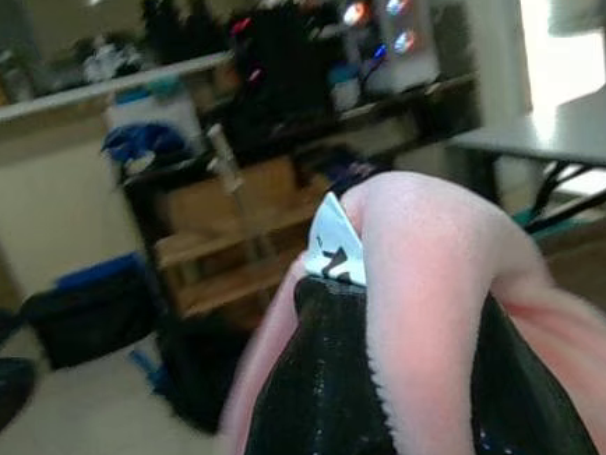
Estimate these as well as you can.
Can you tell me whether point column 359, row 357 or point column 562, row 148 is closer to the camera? Point column 359, row 357.
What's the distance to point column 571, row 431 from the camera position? 58 millimeters.
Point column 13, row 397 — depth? 180 millimeters.
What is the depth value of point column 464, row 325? 63 millimeters.
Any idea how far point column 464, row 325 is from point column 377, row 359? 11 millimeters.
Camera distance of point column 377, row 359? 63 millimeters.
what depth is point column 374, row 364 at 63 millimeters.
